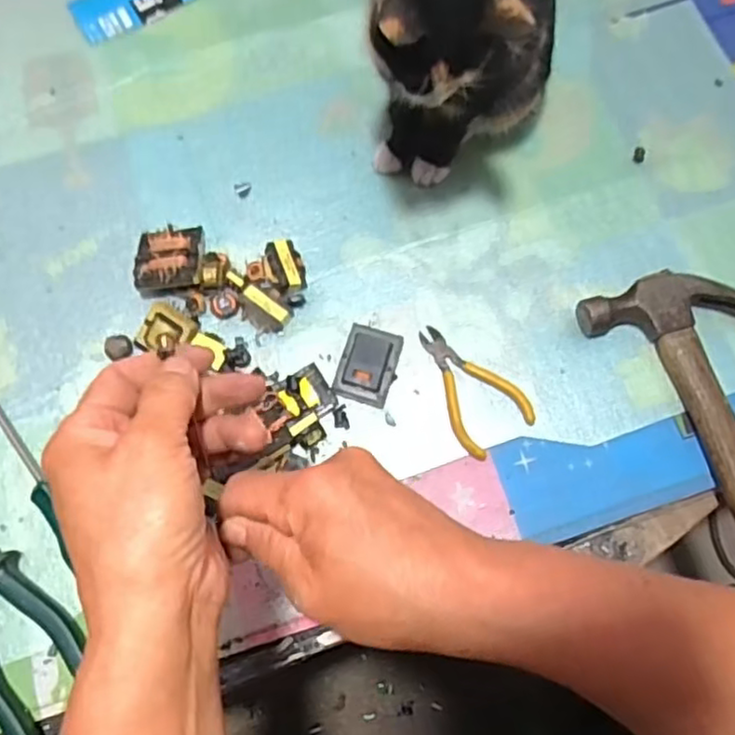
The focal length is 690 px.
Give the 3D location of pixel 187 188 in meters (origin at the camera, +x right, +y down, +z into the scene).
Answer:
(-0.151, -0.151, 0.576)

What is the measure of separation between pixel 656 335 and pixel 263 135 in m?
0.360

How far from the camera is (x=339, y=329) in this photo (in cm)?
53.3

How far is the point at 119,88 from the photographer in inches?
23.86

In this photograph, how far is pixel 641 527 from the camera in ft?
1.635

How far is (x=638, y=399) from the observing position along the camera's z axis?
512mm

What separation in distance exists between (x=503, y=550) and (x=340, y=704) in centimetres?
51.8

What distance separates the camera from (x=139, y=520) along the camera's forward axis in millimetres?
246

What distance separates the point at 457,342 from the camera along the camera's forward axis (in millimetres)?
527

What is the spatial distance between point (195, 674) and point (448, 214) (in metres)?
0.411

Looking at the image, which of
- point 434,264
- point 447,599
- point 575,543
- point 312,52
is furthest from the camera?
point 312,52

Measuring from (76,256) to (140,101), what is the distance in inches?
6.06

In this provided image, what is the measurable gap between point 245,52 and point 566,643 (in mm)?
557

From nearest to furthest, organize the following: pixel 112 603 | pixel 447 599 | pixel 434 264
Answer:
pixel 112 603
pixel 447 599
pixel 434 264

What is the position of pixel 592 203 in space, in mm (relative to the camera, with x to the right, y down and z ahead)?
(185, -135, 564)

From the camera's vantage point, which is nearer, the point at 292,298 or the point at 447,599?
the point at 447,599

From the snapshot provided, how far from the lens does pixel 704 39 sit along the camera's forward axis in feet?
1.997

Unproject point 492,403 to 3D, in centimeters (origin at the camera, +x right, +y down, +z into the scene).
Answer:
(9.3, 2.7, 51.1)

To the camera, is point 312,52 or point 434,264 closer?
point 434,264

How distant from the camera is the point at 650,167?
1.872 feet

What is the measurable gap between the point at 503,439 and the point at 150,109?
0.415 metres

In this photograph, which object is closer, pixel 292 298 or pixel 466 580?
pixel 466 580

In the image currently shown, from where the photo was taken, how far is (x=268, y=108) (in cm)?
59.7
